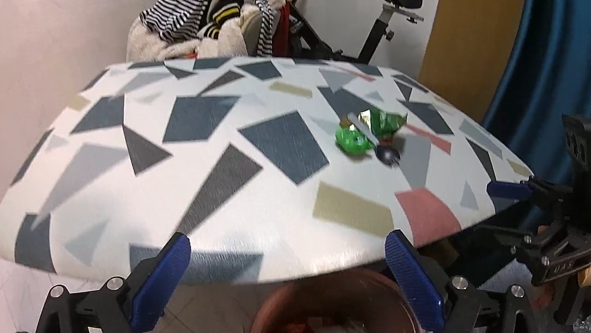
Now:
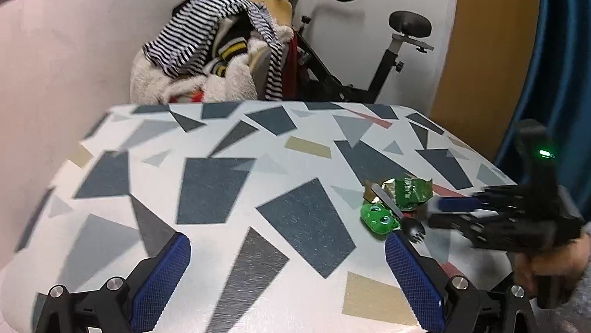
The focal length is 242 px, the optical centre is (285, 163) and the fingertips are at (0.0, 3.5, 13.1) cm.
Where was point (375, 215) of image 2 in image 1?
[349, 137]
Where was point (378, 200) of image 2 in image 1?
[354, 128]
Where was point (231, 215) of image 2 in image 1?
[214, 135]
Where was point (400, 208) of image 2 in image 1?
[375, 136]
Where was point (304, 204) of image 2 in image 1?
[283, 129]
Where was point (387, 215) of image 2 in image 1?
[361, 137]
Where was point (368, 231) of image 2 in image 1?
[342, 151]
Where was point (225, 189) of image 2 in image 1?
[210, 118]
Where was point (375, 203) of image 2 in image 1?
[350, 129]
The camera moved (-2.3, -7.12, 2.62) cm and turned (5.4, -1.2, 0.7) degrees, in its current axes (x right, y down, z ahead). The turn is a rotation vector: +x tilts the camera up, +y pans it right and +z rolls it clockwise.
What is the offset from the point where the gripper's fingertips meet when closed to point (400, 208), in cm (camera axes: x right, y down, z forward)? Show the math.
Same point in image 1: (375, 136)
Lens distortion: too large to triangulate
Estimated depth ≈ 30.1 cm
Right of the camera ≈ 15.7 cm
Down from the camera ≈ 6.2 cm
Offset = (right, down, depth) − fingertips = (15.7, 6.2, 30.1) − (0.0, 3.5, 13.1) = (15.7, 2.7, 17.0) cm
Between the fingers? no
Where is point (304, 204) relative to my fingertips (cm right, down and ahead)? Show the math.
Same point in image 1: (283, 129)
Lens distortion: small
With the camera's turn undone = (283, 129) rotated by (-5.4, 1.2, -0.7) degrees = (288, 152)
Disparity in y = 152 − 204 = -52 px
Pixels from centre = 152 − 163 = -11 px
Depth = (focal length × move down − pixels from centre × move ahead) ÷ disparity = (242 × (-7.12) − (-11) × 2.62) ÷ (-52) = (-1723.04 − (-28.82)) ÷ (-52) = -1694.22 ÷ (-52) = 32.6 cm
Right of the camera = (x − centre x) × depth ÷ focal length = (304 − 285) × 32.6 ÷ 242 = 2.6 cm
Down from the camera = (y − centre y) × depth ÷ focal length = (204 − 163) × 32.6 ÷ 242 = 5.5 cm
Offset = (right, down, depth) − fingertips = (2.6, 5.5, 32.6) − (0.0, 3.5, 13.1) = (2.6, 2.0, 19.5) cm
Between the fingers? no
